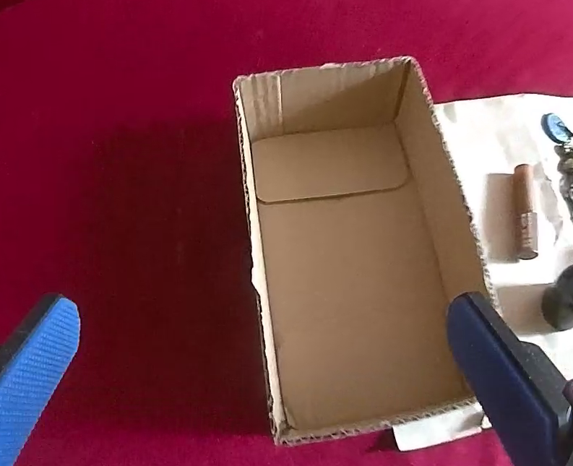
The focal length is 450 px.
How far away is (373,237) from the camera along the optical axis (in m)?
0.284

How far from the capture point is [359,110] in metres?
0.296

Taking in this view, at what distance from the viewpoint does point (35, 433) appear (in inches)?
9.15

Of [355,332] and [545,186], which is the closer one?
[355,332]

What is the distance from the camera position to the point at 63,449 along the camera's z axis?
0.756 feet

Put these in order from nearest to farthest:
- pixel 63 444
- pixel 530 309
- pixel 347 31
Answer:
pixel 63 444
pixel 530 309
pixel 347 31

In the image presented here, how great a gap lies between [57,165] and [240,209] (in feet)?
0.493

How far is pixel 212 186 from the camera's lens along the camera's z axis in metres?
0.303

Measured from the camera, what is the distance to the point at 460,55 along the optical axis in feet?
1.166

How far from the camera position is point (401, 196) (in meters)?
0.295

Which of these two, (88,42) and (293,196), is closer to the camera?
(293,196)

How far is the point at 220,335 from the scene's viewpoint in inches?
10.35

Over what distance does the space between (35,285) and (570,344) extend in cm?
36.5

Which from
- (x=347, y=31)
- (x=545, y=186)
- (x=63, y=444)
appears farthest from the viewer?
(x=347, y=31)

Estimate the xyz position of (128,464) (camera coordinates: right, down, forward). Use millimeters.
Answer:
(-90, 142, 230)

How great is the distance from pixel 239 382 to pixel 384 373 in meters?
0.084

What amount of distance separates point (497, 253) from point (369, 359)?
115 millimetres

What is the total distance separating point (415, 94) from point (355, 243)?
10.2cm

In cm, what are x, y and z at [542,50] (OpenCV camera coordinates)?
(25.7, -16.8, 36.2)

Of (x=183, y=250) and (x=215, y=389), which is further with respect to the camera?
(x=183, y=250)

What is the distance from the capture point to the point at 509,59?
0.355 m

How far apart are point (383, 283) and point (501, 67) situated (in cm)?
23.6

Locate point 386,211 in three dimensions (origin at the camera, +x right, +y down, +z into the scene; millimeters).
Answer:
(66, -13, 291)
